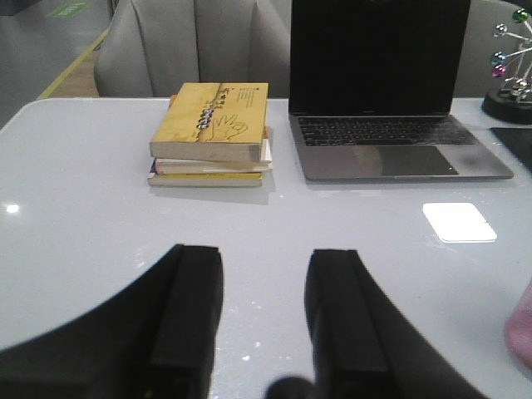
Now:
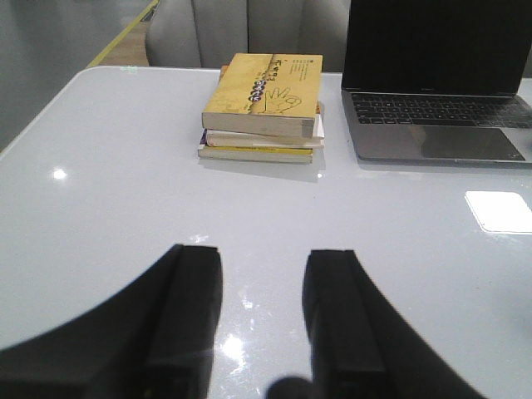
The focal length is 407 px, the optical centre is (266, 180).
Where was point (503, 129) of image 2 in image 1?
[438, 146]
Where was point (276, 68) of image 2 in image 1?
[223, 96]
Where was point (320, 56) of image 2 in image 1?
[266, 84]
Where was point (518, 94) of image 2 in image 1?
[450, 113]
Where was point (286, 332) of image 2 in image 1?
[237, 355]
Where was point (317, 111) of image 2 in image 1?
[264, 136]
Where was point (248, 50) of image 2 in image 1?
[200, 78]
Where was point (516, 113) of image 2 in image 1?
[449, 131]
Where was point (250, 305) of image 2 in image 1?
hidden
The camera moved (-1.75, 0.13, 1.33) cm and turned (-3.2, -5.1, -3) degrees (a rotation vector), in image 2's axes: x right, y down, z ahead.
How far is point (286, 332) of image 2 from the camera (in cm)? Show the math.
In image 1: (237, 355)
Lens distortion: small
With the camera's turn undone = (237, 355) rotated by (3.2, 5.1, 3) degrees = (265, 327)
Shift in x = 265 - 286 = -21 px
Pixels from centre = 265 - 266 = -1 px
Depth = (focal length × move right - pixels from centre × move ahead) / shift = (407 × (-1.75) - (-1) × 1.33) / (-21) = (-712.25 - (-1.33)) / (-21) = -710.92 / (-21) = 33.9 cm
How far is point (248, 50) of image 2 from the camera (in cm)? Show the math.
In image 1: (200, 78)
Lens distortion: small
With the camera's turn undone = (200, 78) rotated by (3.2, 5.1, 3) degrees = (242, 52)
Shift in x = 242 - 248 = -6 px, too small to triangulate
Depth by eye ≈ 105.3 cm
